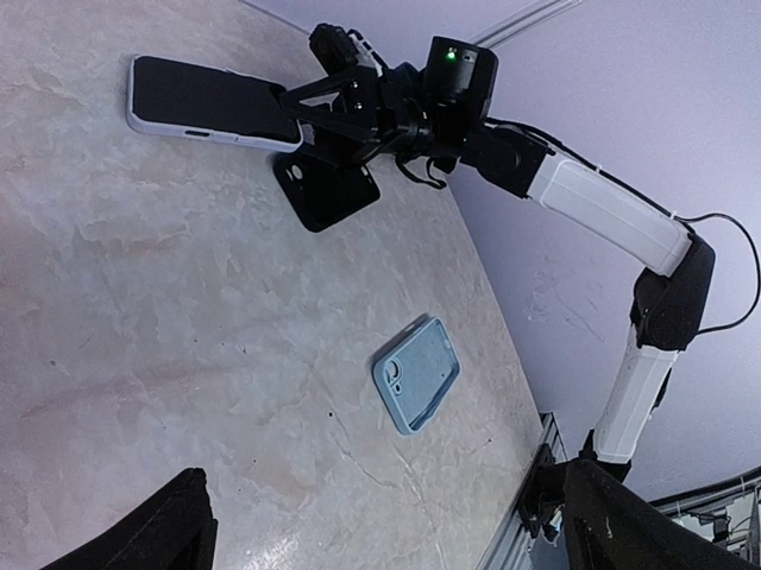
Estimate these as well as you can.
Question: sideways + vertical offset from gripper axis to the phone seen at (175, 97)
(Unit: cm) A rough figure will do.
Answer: Move the gripper 15 centimetres left and 10 centimetres up.

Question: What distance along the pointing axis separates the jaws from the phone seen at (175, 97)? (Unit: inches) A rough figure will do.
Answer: 9 inches.

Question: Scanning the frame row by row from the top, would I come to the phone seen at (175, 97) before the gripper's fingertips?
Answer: Yes.

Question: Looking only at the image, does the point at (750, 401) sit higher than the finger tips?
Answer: Yes.

